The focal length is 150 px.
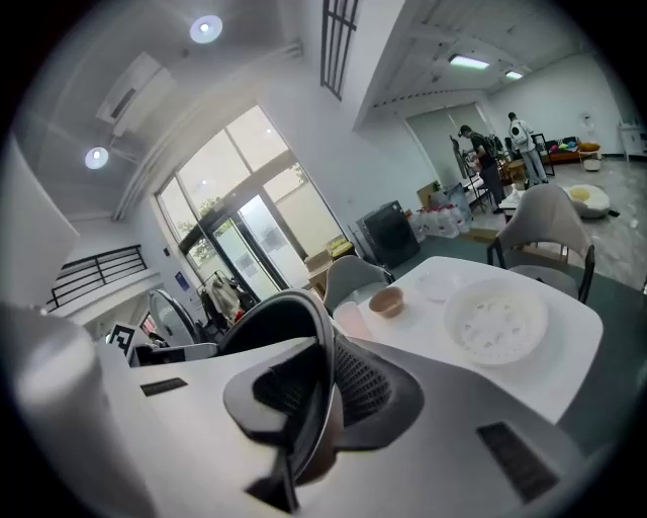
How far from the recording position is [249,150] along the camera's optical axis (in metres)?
3.087

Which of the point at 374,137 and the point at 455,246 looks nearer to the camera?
the point at 455,246

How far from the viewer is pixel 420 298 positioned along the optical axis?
47.2 centimetres

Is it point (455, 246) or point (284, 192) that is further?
point (284, 192)

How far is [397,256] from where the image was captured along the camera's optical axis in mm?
2472

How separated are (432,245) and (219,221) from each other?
4.792m

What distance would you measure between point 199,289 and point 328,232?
12.572 feet

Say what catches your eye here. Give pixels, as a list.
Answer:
- white perforated steamer tray [496, 322]

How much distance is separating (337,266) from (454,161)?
15.495 ft

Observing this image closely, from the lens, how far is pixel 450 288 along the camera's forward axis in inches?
16.49

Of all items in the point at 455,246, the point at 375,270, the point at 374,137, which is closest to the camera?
the point at 375,270

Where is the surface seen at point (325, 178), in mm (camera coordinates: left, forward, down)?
(27, 3052, -1792)

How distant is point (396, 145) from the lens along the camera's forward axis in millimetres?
2864

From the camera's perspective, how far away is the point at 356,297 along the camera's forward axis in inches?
48.35

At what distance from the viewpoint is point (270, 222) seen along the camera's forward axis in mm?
3546

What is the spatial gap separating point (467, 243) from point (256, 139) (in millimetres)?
4970

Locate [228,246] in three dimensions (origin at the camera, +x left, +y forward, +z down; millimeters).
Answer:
(2555, 3644, -421)

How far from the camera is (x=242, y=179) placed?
3.241m
